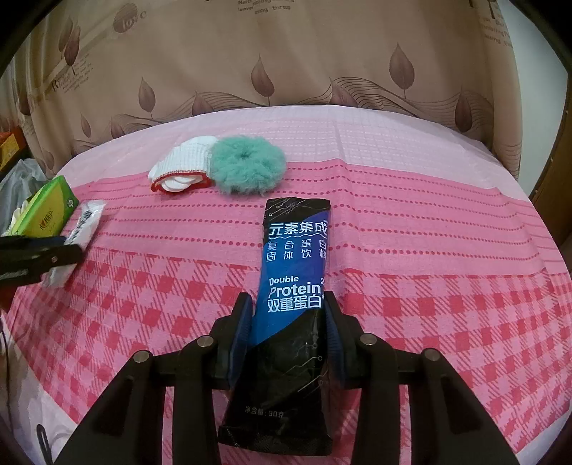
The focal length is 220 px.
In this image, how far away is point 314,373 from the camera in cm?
8.6

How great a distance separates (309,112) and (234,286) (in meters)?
0.31

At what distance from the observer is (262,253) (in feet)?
0.49

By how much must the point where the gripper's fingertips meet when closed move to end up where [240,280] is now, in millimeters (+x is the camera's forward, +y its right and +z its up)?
(9, -30, 12)

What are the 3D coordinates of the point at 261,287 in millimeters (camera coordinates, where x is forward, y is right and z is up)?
(123, -13, -25)

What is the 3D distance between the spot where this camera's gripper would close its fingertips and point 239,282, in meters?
0.03

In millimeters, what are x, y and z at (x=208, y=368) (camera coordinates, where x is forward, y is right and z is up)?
(66, -27, -45)

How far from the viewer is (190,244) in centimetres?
16.0

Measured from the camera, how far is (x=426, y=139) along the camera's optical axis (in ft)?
0.87

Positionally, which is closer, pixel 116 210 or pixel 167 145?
pixel 116 210

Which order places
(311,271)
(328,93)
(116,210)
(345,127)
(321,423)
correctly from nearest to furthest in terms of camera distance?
(321,423) → (311,271) → (116,210) → (345,127) → (328,93)

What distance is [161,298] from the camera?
0.431 feet

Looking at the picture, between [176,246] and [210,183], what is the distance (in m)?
0.08

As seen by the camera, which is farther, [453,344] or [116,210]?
[116,210]

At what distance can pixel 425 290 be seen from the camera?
0.400 ft

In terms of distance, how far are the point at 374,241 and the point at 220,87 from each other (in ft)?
1.27

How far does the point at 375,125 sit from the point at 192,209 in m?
0.29

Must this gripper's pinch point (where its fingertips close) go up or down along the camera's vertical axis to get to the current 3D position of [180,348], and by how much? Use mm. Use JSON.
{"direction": "down", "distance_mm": 26}

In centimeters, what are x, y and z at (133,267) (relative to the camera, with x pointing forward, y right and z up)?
(14.8, -12.3, -2.0)

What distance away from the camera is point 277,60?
0.28 meters

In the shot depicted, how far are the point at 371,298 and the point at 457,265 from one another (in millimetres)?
81

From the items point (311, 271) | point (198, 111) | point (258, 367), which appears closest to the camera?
point (258, 367)

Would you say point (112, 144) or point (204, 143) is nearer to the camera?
point (204, 143)

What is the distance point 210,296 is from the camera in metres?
0.13

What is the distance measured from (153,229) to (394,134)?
0.33 m

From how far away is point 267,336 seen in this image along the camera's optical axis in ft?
0.33

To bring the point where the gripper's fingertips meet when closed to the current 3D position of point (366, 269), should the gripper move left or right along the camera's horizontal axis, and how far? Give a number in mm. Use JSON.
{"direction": "right", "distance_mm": 52}
